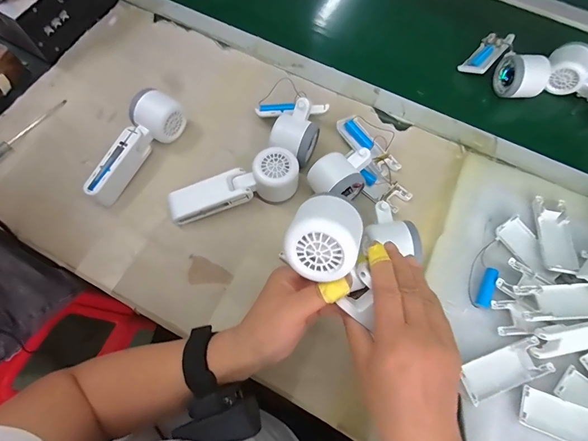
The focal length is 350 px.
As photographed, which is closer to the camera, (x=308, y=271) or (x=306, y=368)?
(x=308, y=271)

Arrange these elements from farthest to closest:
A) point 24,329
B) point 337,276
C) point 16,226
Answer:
point 24,329 → point 16,226 → point 337,276

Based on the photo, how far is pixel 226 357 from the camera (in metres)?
0.302

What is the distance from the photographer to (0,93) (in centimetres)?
50.2

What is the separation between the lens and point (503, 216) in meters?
0.452

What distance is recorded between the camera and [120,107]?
50.8 centimetres

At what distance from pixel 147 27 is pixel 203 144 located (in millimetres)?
234

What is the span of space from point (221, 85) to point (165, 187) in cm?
18.3

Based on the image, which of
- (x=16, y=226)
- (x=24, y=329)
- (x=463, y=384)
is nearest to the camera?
(x=463, y=384)

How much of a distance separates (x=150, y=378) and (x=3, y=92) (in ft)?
1.548

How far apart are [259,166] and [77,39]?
38.4 centimetres

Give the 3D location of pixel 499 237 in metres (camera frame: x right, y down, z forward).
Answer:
(0.261, 0.021, 0.441)

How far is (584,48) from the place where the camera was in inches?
19.52

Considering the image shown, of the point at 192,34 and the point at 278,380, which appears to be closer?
the point at 278,380

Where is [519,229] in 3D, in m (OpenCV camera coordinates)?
(0.287, 0.011, 0.443)

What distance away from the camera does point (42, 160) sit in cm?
47.1

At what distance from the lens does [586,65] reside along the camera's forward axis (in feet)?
1.628

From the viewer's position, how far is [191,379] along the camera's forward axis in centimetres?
30.4

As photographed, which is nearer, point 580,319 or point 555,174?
point 580,319

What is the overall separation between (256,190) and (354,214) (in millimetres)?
196

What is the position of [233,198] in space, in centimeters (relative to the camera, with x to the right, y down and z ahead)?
(-7.5, -2.7, 43.3)

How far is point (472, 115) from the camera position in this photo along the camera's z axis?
566 millimetres

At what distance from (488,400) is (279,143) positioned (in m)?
0.374
